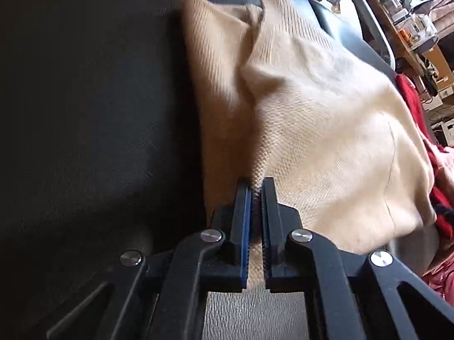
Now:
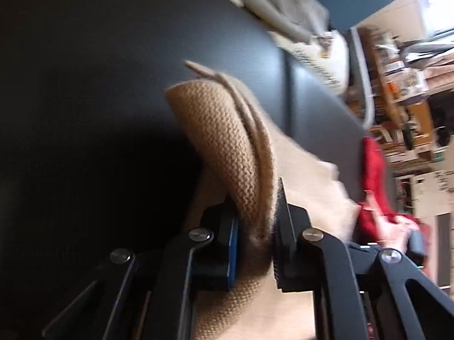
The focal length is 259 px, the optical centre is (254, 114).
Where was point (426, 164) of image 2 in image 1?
[452, 109]
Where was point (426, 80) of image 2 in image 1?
[434, 23]
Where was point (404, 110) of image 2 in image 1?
[420, 57]
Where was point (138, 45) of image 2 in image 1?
out of view
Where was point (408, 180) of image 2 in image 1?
[439, 128]
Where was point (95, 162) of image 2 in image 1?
[174, 83]
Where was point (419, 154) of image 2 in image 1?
[443, 100]
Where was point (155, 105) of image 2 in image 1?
hidden
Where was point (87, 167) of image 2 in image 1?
[167, 89]
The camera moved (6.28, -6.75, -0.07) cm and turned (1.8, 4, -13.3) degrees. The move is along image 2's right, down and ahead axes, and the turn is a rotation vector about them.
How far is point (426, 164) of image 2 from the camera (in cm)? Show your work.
Same point in image 1: (452, 109)
Lens distortion: too large to triangulate
Depth ≈ 275.8 cm
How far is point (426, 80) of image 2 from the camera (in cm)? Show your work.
Same point in image 1: (434, 23)
Lens distortion: too large to triangulate
Depth ≈ 165.6 cm
